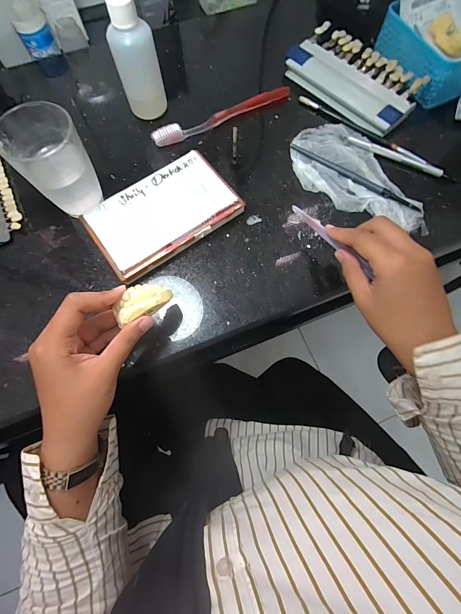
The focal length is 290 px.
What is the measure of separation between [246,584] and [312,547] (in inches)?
1.81

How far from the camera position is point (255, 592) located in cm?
17.3

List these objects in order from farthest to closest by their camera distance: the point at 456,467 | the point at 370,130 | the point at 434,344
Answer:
the point at 370,130
the point at 456,467
the point at 434,344

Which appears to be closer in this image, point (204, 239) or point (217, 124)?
point (204, 239)

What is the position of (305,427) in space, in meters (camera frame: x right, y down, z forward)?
(0.109, 0.176, 0.430)

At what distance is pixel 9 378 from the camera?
0.28 metres

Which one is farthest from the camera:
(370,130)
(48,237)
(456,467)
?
(370,130)

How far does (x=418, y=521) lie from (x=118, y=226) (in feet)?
1.10

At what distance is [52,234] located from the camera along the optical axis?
1.069ft

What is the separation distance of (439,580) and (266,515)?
0.11 metres

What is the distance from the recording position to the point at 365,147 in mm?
357

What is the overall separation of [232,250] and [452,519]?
0.27 meters

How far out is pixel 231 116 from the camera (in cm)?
37.2

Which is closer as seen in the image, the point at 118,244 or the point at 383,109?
the point at 118,244

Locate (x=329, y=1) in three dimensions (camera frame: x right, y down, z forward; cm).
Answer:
(14.9, -46.2, 44.6)

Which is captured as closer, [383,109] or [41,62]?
[383,109]

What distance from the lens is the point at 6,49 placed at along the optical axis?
1.327 ft

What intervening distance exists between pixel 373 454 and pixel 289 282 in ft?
1.00

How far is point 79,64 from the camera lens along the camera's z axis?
1.461 ft

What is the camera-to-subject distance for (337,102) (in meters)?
0.38

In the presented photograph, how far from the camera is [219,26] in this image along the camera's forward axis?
48.8 centimetres

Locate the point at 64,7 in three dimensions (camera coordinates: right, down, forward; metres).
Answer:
(-0.227, -0.411, 0.404)

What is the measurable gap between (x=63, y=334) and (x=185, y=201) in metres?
0.18
